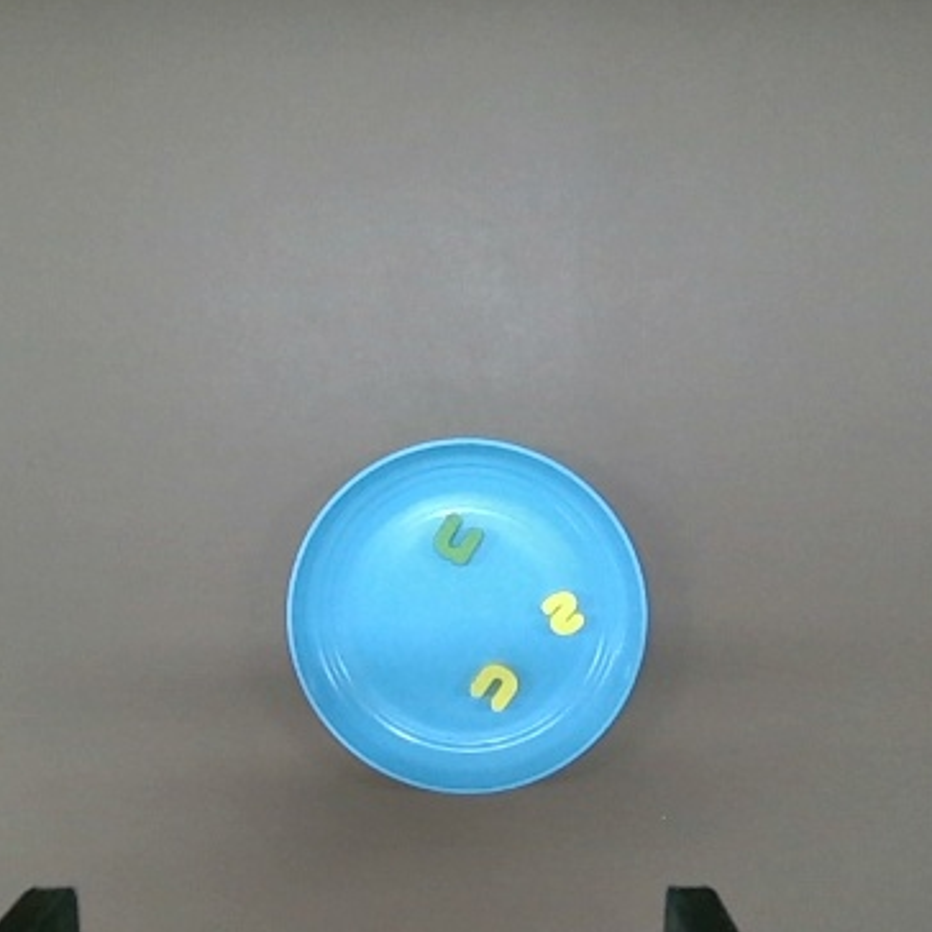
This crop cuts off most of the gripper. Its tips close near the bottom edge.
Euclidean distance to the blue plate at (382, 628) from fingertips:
15.7 inches
